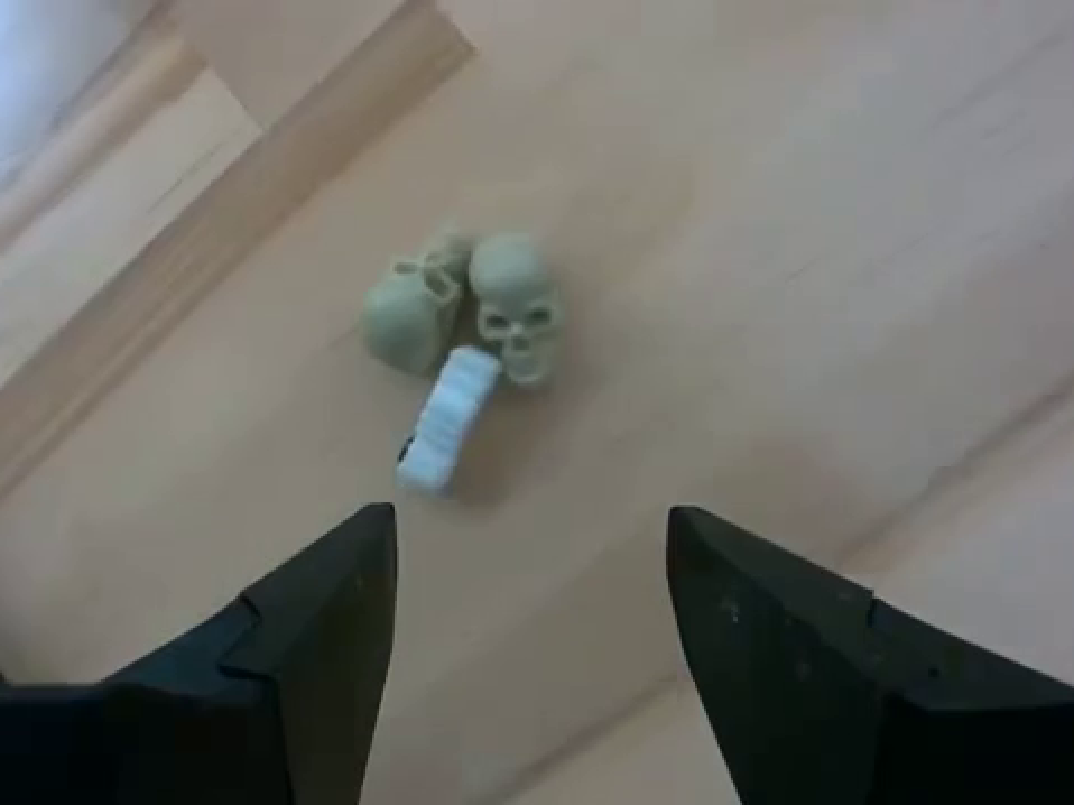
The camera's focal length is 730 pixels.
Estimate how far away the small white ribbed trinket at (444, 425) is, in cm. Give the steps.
Physical size ≈ 3.6 cm
Edges: (415, 489), (481, 349)
Apparent size = √((481 - 415)² + (489 - 349)²) = 155 px
Depth = focal length × physical size / apparent size = 730 × 3.6 / 155 = 17.0 cm
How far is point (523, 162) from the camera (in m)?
0.173
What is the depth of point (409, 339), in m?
0.162
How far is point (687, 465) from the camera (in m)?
0.166
